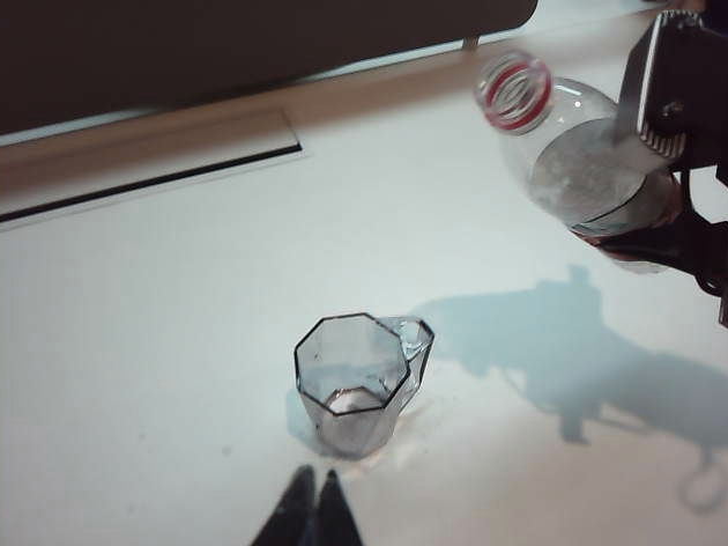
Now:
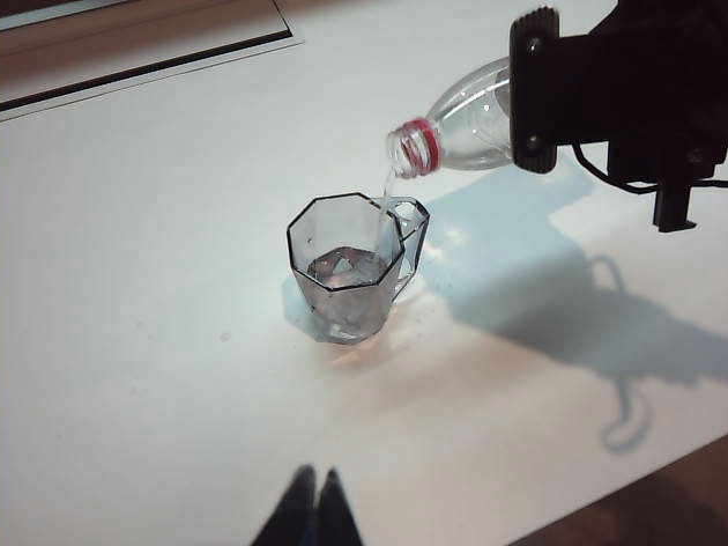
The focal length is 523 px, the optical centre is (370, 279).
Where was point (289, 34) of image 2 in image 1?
[299, 148]
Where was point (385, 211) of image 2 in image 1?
[390, 331]
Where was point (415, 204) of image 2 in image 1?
[420, 323]
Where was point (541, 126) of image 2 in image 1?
moved
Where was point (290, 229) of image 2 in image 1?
[298, 349]
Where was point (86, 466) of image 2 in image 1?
out of view
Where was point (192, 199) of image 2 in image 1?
[200, 307]
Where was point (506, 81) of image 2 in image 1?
moved
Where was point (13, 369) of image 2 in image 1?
[11, 486]
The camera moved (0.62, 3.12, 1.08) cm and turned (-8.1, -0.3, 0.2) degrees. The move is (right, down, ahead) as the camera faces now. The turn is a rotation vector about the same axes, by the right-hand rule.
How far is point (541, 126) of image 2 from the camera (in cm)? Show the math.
Same point in image 1: it moved, so can't triangulate
Depth by eye ≈ 26.5 cm
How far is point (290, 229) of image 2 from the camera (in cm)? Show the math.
Same point in image 1: (298, 349)
Lens distortion: small
With the camera's turn undone = (298, 349) rotated by (8.1, 0.3, -0.2) degrees = (302, 275)
Disparity in y = 275 − 229 = 46 px
Pixels from centre = 275 − 279 = -4 px
Depth = (focal length × move down − pixels from centre × move ahead) / disparity = (523 × 3.12 − (-4) × 1.08) / 46 = (1631.76 − (-4.32)) / 46 = 1636.08 / 46 = 35.6 cm
